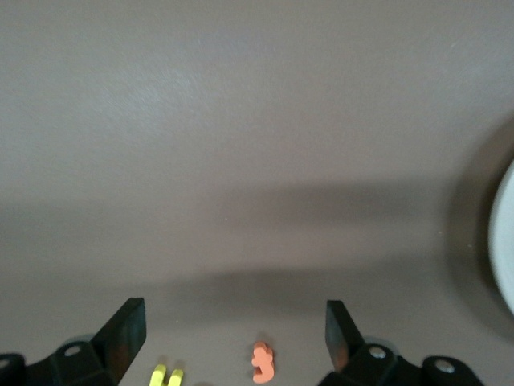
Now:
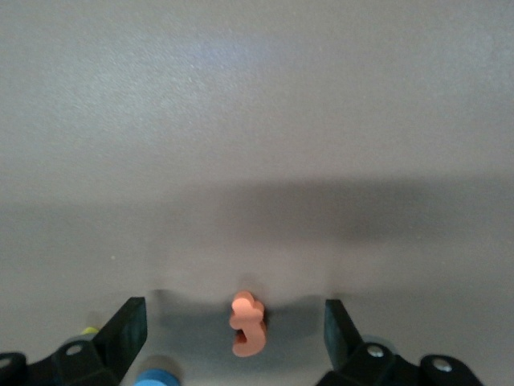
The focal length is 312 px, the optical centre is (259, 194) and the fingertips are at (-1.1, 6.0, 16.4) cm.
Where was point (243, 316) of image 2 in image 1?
[260, 358]
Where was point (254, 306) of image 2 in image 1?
[266, 351]
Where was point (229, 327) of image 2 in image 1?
[249, 363]
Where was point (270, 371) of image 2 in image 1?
out of view
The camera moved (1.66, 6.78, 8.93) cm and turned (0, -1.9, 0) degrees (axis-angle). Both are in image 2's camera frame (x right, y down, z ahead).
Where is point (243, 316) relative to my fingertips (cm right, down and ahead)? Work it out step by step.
In image 1: (260, 358)
Lens distortion: small
Without the rotation = (260, 358) rotated by (0, 1.9, 0) degrees = (270, 358)
Parallax in y = 358 − 316 = 42 px
Pixels from centre = 358 − 194 = 164 px
Depth = (focal length × move down − pixels from centre × move ahead) / parallax = (312 × 6.78 − 164 × 8.93) / 42 = (2115.36 − 1464.52) / 42 = 650.84 / 42 = 15.5 cm
Right of the camera = (x − centre x) × depth / focal length = (243 − 259) × 15.5 / 312 = -0.8 cm
Down from the camera = (y − centre y) × depth / focal length = (316 − 194) × 15.5 / 312 = 6.1 cm
From the fingertips = (right, down, depth) − fingertips = (-0.8, 6.1, 15.5) − (-1.1, 6.0, 16.4) = (0.3, 0.1, -0.9) cm
Between the fingers? yes
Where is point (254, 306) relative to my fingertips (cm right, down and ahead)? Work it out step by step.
In image 1: (266, 351)
Lens distortion: small
Without the rotation = (266, 351) rotated by (0, 1.9, 0) degrees = (276, 351)
Parallax in y = 351 − 306 = 45 px
Pixels from centre = 351 − 194 = 157 px
Depth = (focal length × move down − pixels from centre × move ahead) / parallax = (312 × 6.78 − 157 × 8.93) / 45 = (2115.36 − 1402.01) / 45 = 713.35 / 45 = 15.9 cm
Right of the camera = (x − centre x) × depth / focal length = (254 − 259) × 15.9 / 312 = -0.3 cm
Down from the camera = (y − centre y) × depth / focal length = (306 − 194) × 15.9 / 312 = 5.7 cm
From the fingertips = (right, down, depth) − fingertips = (-0.3, 5.7, 15.9) − (-1.1, 6.0, 16.4) = (0.8, -0.3, -0.5) cm
Between the fingers? yes
